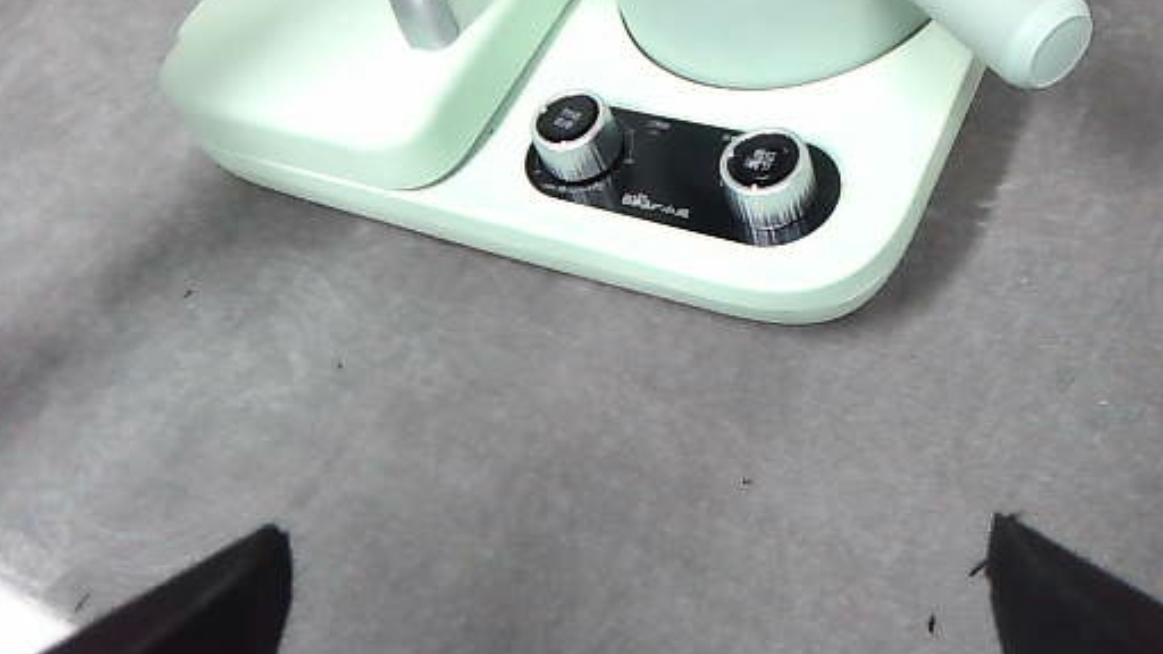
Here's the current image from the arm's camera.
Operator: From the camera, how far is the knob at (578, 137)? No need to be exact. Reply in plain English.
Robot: It's 41 cm away.
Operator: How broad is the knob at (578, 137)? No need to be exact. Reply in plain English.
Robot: Approximately 3 cm.
